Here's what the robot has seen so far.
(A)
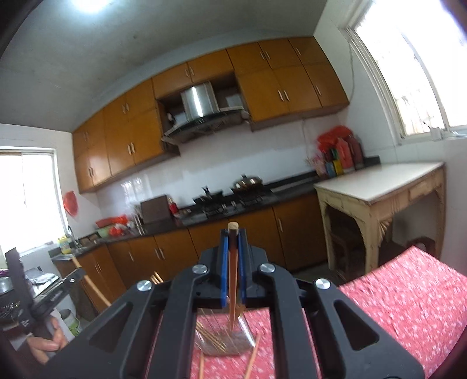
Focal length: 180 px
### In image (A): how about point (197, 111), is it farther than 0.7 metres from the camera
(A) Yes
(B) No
A

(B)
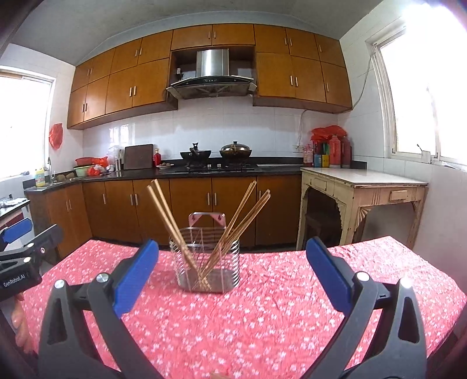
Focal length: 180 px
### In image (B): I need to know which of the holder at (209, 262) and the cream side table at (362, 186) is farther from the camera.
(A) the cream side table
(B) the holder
A

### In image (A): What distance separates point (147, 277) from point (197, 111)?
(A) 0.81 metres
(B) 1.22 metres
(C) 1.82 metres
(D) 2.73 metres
C

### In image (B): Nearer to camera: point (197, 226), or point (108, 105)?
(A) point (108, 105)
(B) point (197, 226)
B

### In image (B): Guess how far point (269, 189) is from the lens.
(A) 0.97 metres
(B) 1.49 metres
B

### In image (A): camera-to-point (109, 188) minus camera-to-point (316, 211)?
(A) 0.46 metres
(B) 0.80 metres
B

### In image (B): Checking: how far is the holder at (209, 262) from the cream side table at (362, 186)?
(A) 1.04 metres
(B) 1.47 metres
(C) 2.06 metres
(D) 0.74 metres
D

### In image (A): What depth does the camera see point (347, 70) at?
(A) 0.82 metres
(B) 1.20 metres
B

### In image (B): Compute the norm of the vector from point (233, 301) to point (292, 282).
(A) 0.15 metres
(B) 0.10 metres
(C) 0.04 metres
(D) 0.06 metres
A

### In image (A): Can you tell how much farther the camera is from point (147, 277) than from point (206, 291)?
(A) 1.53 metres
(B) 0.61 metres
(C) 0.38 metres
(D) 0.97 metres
A

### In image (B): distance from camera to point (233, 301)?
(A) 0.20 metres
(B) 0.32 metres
B

